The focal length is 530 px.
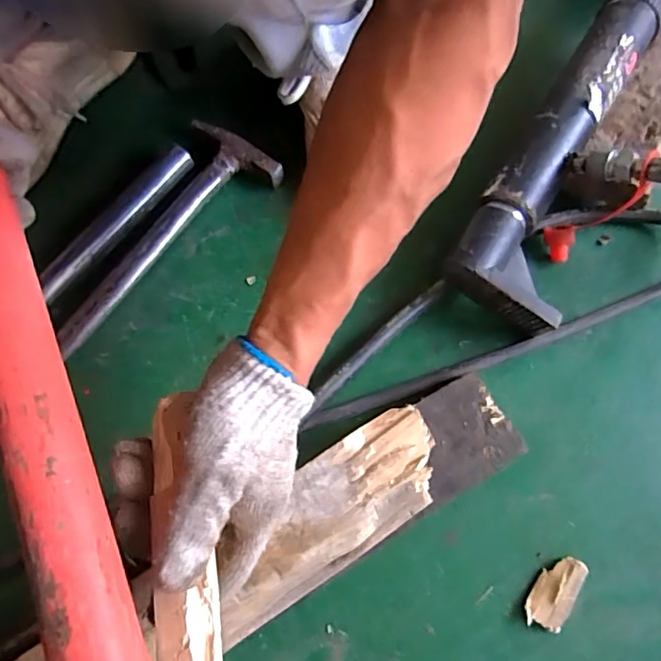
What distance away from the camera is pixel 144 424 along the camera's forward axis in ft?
1.43

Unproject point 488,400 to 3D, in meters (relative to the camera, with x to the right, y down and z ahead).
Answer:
(0.125, 0.056, 0.411)

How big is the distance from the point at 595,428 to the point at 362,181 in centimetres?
30.1

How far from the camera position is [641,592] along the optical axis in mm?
391

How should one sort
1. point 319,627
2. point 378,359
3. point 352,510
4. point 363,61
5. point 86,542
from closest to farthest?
point 86,542 → point 363,61 → point 352,510 → point 319,627 → point 378,359

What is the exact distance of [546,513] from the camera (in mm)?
412

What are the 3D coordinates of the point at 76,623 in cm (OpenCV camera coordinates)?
(-11.6, 13.4, 24.4)

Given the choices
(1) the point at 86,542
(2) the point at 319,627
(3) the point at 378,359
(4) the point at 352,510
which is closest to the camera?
(1) the point at 86,542

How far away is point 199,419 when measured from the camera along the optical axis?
0.28 metres

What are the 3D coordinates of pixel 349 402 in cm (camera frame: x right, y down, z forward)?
(1.6, 5.9, 43.0)

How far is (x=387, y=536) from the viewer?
36.6cm

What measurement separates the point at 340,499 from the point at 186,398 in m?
0.12

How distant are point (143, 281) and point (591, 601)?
45.0cm

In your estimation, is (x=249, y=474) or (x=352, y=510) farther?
(x=352, y=510)

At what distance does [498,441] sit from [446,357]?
87mm

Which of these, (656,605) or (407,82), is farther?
(656,605)

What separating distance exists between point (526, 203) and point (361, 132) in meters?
0.21

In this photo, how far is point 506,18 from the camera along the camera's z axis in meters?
0.26

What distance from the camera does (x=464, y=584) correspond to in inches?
15.59

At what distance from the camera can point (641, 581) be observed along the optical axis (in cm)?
39.3

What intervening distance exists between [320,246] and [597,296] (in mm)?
306

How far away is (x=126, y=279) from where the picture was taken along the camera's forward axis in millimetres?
461
